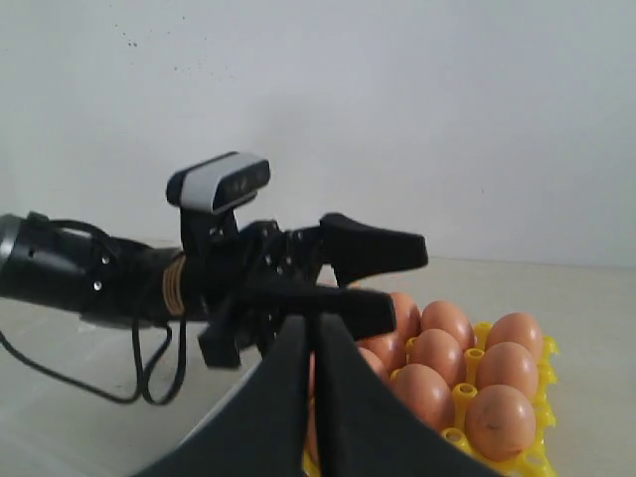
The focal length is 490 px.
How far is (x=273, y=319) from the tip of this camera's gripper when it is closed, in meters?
0.136

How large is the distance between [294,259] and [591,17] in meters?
0.453

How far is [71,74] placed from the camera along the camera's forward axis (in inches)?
28.97

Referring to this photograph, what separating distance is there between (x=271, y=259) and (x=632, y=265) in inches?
21.55

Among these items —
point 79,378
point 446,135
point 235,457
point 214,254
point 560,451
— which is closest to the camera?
point 235,457

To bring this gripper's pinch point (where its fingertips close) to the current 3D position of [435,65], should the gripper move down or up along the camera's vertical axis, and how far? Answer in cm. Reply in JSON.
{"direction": "up", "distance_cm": 21.6}

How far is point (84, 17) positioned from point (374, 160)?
17.78 inches

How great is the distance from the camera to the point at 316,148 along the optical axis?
0.679 m

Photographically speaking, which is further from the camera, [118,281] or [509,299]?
[509,299]

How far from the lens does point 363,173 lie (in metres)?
0.675

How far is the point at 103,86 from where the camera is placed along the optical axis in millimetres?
730

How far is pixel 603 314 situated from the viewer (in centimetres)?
54.2

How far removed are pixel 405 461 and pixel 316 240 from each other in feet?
0.842

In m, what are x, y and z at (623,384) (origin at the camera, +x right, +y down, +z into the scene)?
(0.270, 0.146, 0.434)

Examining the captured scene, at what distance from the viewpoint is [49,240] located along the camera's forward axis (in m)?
0.309

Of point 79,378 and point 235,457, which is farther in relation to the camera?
point 79,378

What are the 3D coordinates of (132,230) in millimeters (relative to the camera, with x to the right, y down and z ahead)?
(-310, 20, 830)

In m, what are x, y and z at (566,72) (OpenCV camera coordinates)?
(0.283, -0.165, 0.560)

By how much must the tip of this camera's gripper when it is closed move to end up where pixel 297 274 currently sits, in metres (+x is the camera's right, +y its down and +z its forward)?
(-0.011, 0.003, 0.184)

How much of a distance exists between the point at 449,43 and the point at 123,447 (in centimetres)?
53.1

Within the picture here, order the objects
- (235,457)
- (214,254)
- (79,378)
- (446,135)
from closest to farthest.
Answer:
(235,457), (214,254), (79,378), (446,135)

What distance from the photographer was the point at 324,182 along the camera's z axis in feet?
2.287

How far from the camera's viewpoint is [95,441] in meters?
0.406

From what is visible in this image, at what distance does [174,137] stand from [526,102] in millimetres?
484

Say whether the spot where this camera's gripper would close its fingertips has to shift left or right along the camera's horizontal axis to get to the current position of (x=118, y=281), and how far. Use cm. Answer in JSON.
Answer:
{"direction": "left", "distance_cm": 12.9}

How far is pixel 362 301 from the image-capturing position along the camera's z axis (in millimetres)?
229

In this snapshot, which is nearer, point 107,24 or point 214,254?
point 214,254
